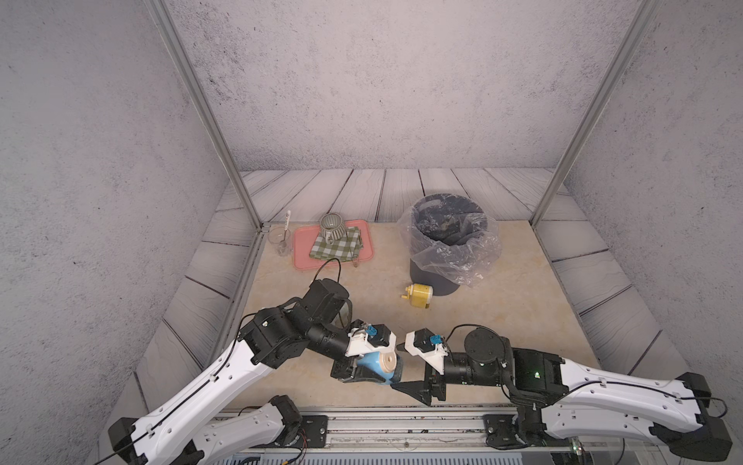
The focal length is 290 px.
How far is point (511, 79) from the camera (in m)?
0.853
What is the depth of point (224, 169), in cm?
103.0
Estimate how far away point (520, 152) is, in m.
1.026
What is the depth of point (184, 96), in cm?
82.5
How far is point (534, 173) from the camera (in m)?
1.091
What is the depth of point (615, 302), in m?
0.856
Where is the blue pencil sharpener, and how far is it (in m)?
(384, 363), 0.556 m
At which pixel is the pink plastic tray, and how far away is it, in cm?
(305, 236), 118.8 cm
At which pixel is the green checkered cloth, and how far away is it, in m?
(348, 247), 1.132 m
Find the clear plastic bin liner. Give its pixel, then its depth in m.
(449, 233), 0.991 m
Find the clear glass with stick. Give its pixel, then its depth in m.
(281, 236), 1.126 m
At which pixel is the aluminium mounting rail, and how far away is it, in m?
(309, 430), 0.743 m
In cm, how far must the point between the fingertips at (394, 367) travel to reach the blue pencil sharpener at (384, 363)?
5.0
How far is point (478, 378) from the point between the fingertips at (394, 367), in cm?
16.6
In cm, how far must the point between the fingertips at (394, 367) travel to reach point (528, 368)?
24.8
